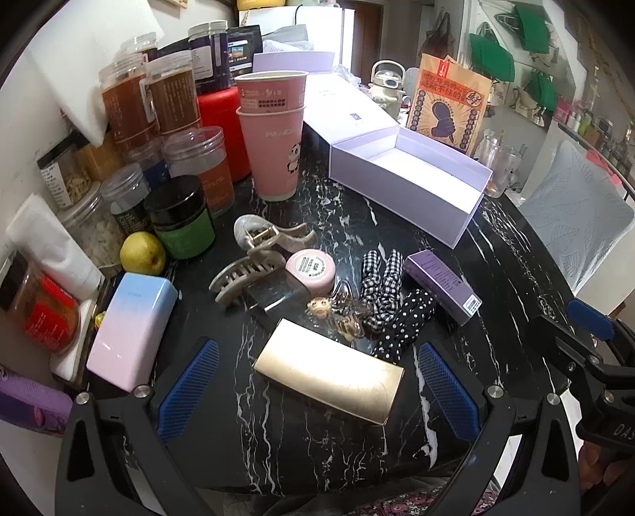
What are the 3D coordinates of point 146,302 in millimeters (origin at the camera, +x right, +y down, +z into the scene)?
(-162, 32, 190)

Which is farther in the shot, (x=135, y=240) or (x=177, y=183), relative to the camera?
(x=177, y=183)

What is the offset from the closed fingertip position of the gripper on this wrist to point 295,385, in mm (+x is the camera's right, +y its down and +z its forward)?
(-14, 44, 20)

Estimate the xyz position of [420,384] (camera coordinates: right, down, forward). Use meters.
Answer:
(0.092, 0.102, 0.184)

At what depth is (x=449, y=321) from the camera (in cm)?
22.4

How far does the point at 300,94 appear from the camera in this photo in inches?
8.91

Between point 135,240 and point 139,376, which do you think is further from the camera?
point 135,240

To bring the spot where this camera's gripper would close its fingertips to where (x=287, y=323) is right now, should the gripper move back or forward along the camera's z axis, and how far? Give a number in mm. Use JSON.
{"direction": "forward", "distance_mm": 48}

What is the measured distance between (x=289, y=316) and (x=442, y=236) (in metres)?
0.227

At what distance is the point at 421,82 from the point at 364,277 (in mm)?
426

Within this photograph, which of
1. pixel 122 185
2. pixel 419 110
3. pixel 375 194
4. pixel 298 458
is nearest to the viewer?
pixel 298 458

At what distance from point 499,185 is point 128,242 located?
0.608 m

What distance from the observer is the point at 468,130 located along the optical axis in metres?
0.373

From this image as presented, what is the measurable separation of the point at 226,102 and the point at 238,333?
11.69 inches

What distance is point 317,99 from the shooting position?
0.372 m

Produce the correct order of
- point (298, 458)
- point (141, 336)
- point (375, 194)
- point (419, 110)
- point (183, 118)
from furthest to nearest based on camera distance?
point (419, 110) → point (375, 194) → point (183, 118) → point (141, 336) → point (298, 458)

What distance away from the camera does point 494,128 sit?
1556 millimetres

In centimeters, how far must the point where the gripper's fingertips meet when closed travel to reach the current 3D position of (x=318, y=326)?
6.3

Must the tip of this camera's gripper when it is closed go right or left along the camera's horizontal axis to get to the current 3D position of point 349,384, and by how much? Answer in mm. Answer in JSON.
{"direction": "right", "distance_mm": 23}

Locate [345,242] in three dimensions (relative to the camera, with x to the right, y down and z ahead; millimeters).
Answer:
(34, -31, 289)

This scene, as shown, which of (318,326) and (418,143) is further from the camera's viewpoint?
(418,143)

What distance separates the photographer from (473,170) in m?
0.376

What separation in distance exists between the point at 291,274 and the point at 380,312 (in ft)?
0.285

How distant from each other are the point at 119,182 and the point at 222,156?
0.134 meters

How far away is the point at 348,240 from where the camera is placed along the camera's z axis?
0.954ft

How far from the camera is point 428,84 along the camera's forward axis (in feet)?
1.126

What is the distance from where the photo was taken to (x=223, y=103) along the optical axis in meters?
0.260
